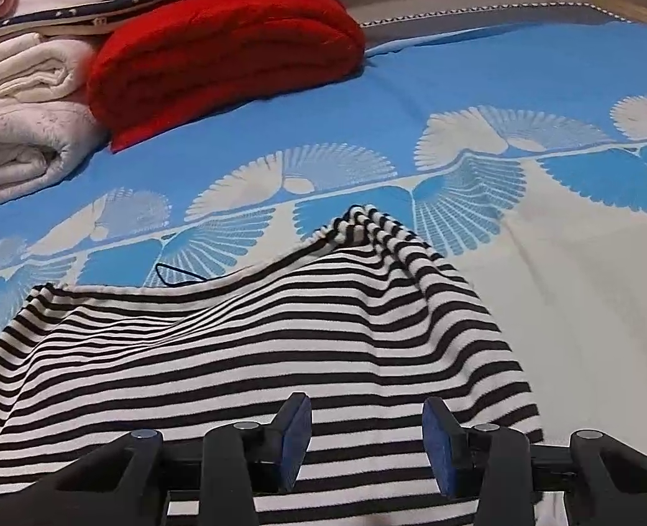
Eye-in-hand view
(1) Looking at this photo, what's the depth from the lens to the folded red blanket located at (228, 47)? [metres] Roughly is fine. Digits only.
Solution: 0.80
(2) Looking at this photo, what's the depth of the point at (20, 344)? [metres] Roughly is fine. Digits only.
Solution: 0.36
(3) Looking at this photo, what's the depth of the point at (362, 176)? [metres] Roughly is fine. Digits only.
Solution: 0.55
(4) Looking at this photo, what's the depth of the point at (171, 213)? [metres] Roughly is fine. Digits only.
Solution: 0.60
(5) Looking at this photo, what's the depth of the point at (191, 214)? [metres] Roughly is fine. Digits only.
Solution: 0.59
